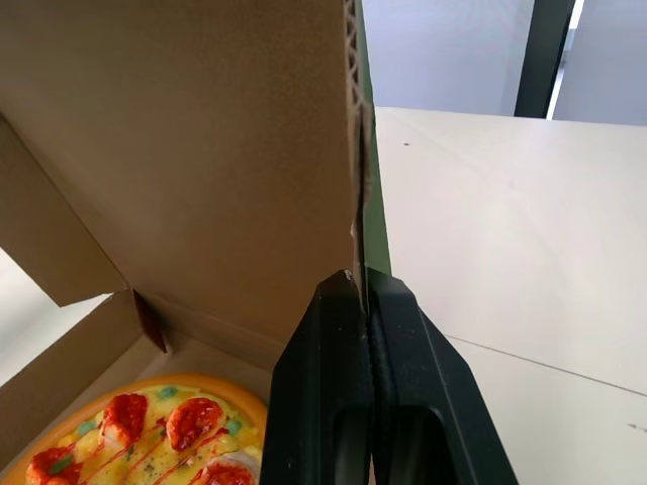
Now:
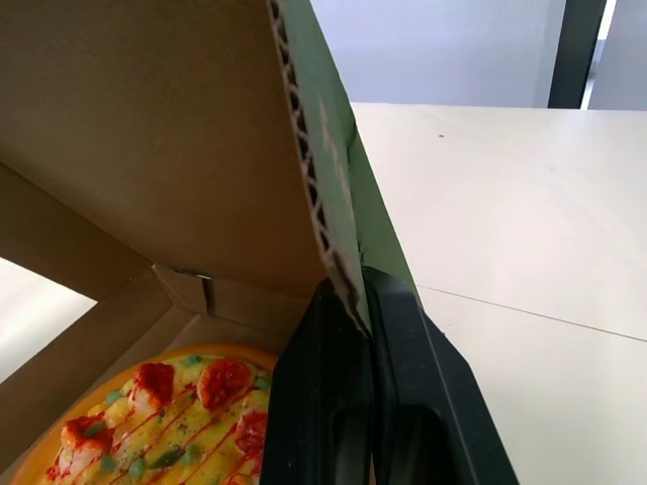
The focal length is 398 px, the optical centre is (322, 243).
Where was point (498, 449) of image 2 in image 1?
on the gripper
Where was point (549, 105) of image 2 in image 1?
[515, 113]
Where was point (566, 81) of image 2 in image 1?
[532, 87]
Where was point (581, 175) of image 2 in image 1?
[542, 191]
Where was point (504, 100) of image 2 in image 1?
[473, 104]
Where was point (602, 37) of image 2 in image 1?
[565, 47]
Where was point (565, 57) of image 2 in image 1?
[531, 64]
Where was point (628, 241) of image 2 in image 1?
[582, 262]
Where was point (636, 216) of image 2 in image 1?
[591, 236]
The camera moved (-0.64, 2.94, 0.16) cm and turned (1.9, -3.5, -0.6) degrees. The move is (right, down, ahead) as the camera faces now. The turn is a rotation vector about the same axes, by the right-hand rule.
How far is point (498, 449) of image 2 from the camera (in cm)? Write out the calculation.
In image 1: it moves with the camera, so can't triangulate
Depth ~ 5.5 cm
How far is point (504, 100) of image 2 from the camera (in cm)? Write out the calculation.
In image 1: (473, 104)
Lens distortion: small
Without the rotation = (473, 104) rotated by (-1.9, 3.5, 0.6) degrees = (501, 117)
Parallax in y = 117 - 100 = 17 px
Pixels from centre = 117 - 243 = -126 px
Depth = (focal length * move down - pixels from centre * move ahead) / parallax = (398 * 2.94 - (-126) * 0.16) / 17 = (1170.12 - (-20.16)) / 17 = 1190.28 / 17 = 70.0 cm
